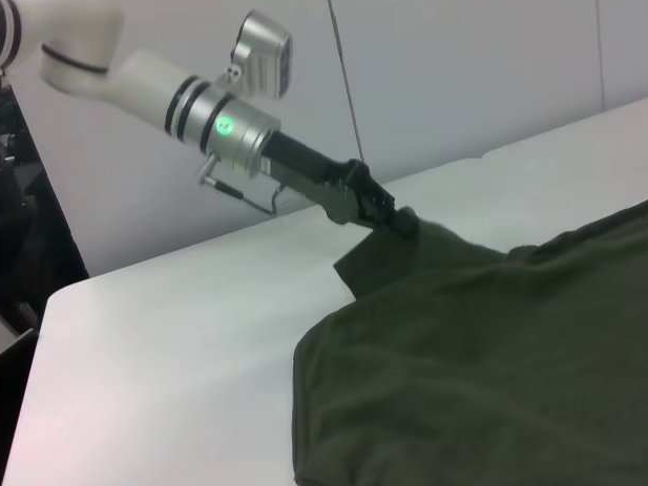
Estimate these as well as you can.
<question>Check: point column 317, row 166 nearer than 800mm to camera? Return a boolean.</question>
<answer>true</answer>
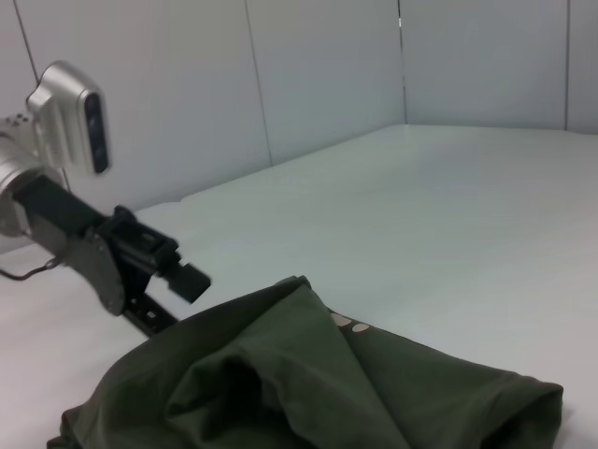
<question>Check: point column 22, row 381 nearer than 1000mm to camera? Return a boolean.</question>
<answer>true</answer>
